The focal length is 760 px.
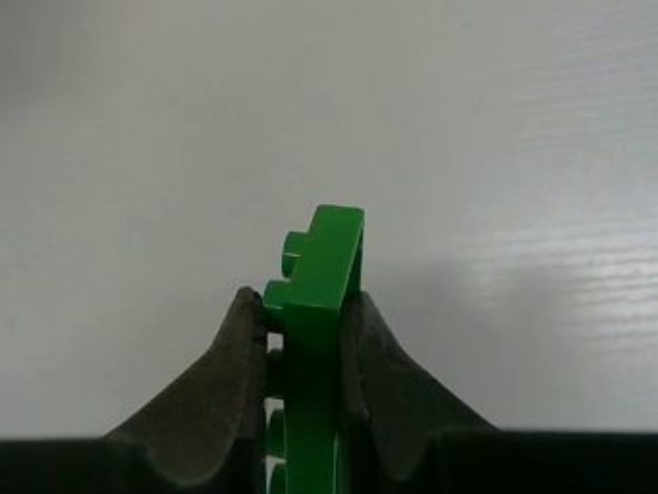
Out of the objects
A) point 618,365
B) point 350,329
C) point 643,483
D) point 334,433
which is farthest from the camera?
point 618,365

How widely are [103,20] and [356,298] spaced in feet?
0.851

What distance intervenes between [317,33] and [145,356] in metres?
0.154

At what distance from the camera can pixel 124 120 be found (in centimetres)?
33.5

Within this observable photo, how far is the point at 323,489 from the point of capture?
0.505 feet

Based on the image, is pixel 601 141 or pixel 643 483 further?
pixel 601 141

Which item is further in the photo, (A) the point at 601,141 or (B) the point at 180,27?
(B) the point at 180,27

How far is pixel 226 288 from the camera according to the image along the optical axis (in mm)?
317

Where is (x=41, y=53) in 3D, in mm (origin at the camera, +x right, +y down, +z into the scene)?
(-136, -92, 349)

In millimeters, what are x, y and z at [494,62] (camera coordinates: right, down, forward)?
(65, -73, 296)

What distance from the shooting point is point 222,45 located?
1.069 feet

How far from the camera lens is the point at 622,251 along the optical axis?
28.0cm

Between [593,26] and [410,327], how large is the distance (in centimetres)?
13.6

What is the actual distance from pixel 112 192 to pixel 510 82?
0.176 m

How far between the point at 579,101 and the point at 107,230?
20.4 cm

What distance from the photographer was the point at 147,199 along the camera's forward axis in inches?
12.96

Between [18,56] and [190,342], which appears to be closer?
[190,342]

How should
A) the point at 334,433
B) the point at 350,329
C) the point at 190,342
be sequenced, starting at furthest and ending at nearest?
the point at 190,342
the point at 334,433
the point at 350,329

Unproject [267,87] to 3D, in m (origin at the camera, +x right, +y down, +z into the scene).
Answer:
(-0.026, -0.068, 0.319)

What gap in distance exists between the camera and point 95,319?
331mm

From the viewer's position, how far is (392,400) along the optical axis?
91 millimetres

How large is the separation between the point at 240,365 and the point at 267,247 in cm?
21.2

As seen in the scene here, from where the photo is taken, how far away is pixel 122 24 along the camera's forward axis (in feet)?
1.114
